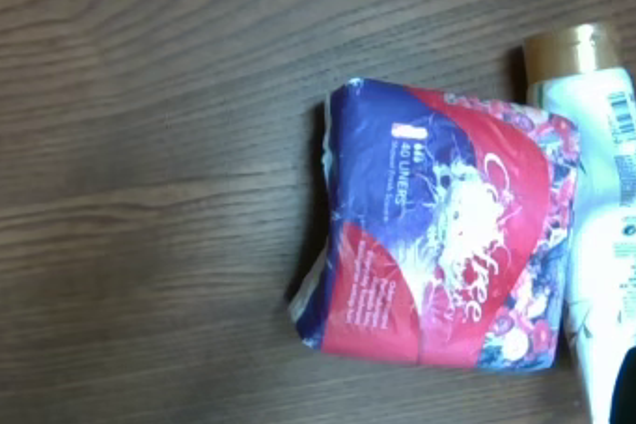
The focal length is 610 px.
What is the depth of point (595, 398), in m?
0.303
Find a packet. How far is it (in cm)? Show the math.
Pixel: (435, 284)
Edges: (417, 364), (460, 98)
Size in pixels = √((460 - 417)² + (364 - 98)²) = 269 px
Physical size ≈ 12.9 cm
Depth = focal length × physical size / size in pixels = 610 × 12.9 / 269 = 29.3 cm
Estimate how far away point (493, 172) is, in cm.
28.6
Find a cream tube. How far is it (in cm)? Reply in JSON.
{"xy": [579, 81], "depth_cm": 31.1}
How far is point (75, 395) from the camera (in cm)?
32.3
